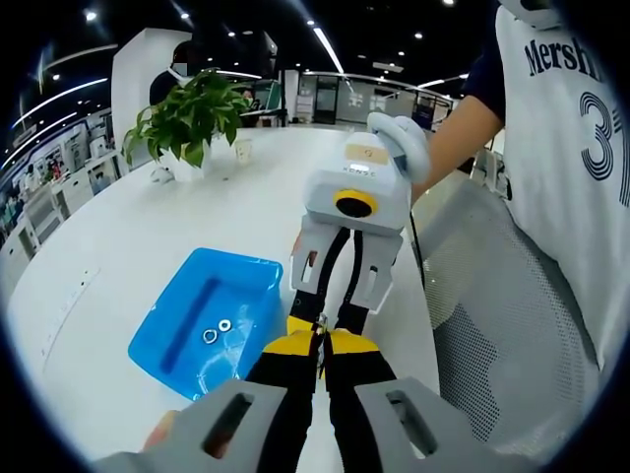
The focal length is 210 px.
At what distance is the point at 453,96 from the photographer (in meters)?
4.148

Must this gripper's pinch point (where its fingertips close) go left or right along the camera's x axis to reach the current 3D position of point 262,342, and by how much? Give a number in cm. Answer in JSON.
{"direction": "left", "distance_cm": 6.2}

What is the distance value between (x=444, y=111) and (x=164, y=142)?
21.388ft

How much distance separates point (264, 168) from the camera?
63.8 cm

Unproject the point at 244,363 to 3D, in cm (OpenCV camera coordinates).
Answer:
(-6.2, 10.4, 14.3)

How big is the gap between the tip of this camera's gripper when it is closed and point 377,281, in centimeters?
6.2

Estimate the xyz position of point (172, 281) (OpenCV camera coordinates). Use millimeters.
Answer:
(-163, 48, 187)

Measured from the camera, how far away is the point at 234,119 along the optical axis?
482 millimetres

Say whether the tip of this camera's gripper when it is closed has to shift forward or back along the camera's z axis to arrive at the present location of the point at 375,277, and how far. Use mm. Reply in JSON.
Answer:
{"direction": "forward", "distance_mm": 39}

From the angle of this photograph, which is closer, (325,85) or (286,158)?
(286,158)

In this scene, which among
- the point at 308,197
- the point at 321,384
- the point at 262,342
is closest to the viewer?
the point at 308,197

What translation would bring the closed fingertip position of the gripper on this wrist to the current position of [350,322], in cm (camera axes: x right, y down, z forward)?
(2.1, 0.5, 3.0)

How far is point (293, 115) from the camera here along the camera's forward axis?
5.370m

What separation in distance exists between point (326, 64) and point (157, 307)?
647.6cm

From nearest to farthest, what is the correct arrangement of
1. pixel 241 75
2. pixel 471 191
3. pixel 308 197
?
1. pixel 308 197
2. pixel 471 191
3. pixel 241 75

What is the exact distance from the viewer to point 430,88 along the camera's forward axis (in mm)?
4191

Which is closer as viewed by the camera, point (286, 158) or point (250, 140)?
point (250, 140)

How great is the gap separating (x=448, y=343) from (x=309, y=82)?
6478mm

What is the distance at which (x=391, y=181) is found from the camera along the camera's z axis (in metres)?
0.109

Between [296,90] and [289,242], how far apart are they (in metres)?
6.235

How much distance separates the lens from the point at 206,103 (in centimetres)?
38.6

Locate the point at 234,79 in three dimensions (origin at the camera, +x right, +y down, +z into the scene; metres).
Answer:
(-2.409, -4.561, 4.319)

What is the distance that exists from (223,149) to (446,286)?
3.407 ft

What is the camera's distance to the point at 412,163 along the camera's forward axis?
0.117 meters

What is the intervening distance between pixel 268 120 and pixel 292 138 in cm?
192.4

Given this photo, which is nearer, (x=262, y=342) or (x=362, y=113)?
(x=262, y=342)

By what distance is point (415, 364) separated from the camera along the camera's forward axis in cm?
18.1
